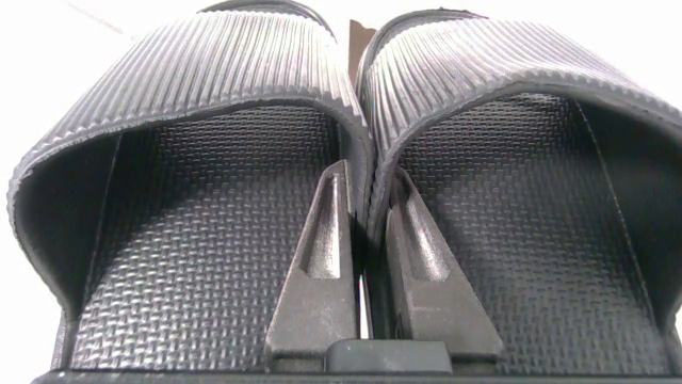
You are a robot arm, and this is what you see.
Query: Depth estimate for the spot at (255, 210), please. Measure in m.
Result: 0.162 meters.
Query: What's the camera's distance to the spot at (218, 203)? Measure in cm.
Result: 16.6 centimeters.
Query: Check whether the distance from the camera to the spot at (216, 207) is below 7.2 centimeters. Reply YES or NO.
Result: NO.
